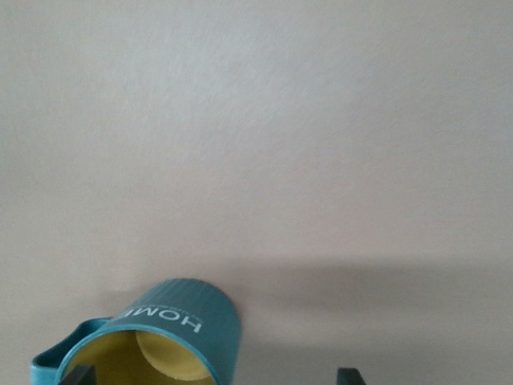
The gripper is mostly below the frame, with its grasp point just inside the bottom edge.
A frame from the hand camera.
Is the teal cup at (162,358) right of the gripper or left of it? left
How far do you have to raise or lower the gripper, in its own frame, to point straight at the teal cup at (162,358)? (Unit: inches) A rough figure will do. 2 in down
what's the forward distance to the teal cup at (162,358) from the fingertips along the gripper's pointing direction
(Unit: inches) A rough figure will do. about 5 in
